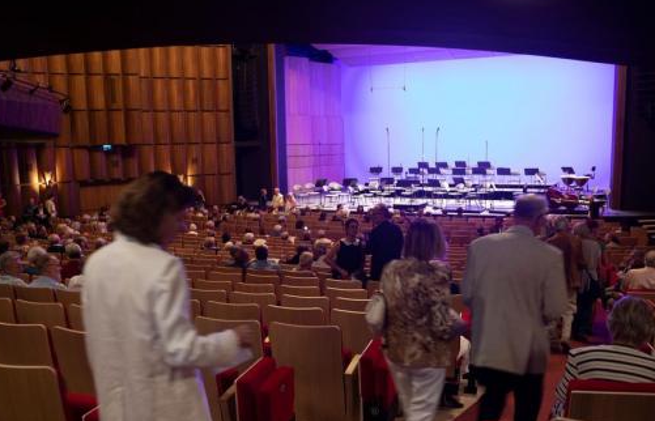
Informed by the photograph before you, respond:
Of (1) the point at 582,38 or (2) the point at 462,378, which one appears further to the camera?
(1) the point at 582,38

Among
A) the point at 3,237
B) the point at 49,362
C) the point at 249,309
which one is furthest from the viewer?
the point at 3,237

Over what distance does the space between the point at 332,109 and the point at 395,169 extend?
6057 mm

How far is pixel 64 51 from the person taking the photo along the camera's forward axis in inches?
295

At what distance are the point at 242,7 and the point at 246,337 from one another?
457 cm

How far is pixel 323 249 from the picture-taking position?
26.0 ft

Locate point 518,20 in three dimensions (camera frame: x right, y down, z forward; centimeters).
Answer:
(191, -190, 634)

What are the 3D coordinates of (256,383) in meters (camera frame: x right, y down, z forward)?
(-0.34, 0.84, 2.98)

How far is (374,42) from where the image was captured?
7.88 m

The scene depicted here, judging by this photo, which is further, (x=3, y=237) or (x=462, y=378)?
(x=3, y=237)

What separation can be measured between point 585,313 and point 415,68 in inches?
808

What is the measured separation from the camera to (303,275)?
6796mm

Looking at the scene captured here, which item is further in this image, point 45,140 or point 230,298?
point 45,140

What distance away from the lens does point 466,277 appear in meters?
3.09

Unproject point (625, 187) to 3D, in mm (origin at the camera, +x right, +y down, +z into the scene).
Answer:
(8852, -669, 18583)

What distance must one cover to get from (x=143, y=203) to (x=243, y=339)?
1.73 feet

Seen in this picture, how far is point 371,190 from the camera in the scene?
2293 centimetres

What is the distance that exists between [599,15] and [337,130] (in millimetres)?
22720

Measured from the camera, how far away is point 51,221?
1642 cm

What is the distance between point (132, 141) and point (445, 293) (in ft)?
63.7

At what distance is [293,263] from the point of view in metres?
8.62

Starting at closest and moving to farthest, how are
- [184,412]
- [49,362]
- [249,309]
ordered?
[184,412] → [49,362] → [249,309]

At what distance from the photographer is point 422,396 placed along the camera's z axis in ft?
9.77
